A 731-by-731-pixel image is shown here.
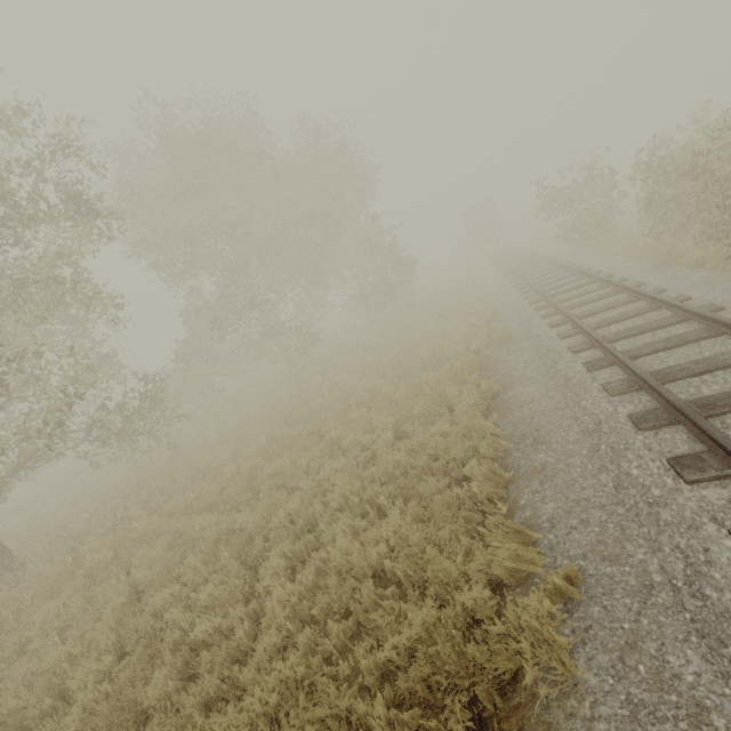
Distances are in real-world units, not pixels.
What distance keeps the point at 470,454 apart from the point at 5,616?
392 inches

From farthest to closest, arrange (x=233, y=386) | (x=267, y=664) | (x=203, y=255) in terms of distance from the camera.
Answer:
(x=233, y=386), (x=203, y=255), (x=267, y=664)

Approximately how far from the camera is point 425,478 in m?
6.54

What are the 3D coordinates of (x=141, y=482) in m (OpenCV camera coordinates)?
(-7.74, 4.04, 12.61)

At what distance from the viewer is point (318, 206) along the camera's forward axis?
18.3 meters

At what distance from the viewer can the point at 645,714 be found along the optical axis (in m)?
2.39

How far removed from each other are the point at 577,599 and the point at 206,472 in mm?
10582

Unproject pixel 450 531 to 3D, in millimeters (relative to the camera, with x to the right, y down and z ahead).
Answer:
(1158, 2261, 4973)

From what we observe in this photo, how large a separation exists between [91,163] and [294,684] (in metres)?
10.5

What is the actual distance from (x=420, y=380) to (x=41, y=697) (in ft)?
31.5

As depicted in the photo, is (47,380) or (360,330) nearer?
(47,380)

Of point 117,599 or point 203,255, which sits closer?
point 117,599

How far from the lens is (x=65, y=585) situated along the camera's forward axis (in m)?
8.07

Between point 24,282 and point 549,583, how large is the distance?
420 inches

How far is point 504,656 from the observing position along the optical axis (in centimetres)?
328

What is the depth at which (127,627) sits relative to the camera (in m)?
5.82

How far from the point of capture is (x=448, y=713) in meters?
3.20

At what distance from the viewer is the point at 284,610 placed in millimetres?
4957

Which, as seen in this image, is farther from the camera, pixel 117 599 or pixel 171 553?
pixel 171 553

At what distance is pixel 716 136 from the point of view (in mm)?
10445

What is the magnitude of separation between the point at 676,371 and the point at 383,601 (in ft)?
17.0

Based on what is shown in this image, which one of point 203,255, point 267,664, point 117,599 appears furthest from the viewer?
point 203,255
